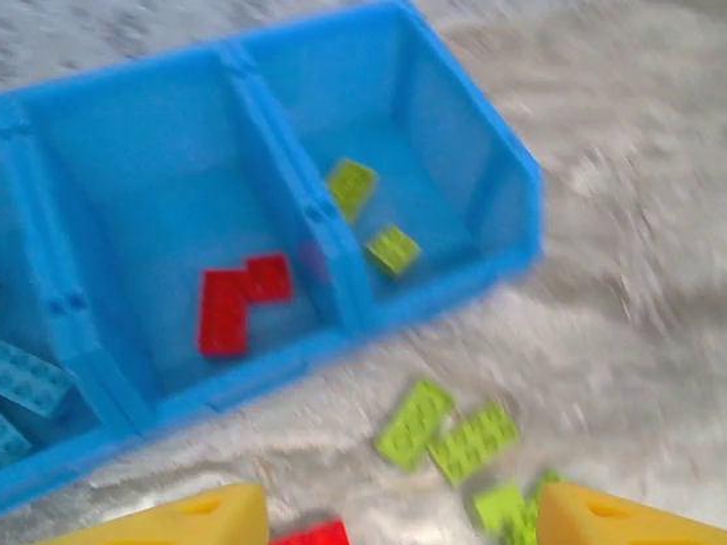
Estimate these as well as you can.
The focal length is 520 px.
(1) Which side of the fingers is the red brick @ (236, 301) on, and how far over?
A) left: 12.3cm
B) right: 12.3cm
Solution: A) left: 12.3cm
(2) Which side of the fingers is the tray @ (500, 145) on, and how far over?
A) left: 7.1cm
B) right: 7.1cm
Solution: B) right: 7.1cm
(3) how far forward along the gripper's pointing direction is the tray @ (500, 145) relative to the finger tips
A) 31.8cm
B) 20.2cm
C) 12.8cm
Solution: A) 31.8cm
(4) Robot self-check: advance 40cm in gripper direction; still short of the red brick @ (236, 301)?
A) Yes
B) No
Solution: B) No
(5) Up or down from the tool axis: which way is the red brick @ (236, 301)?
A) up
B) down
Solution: B) down
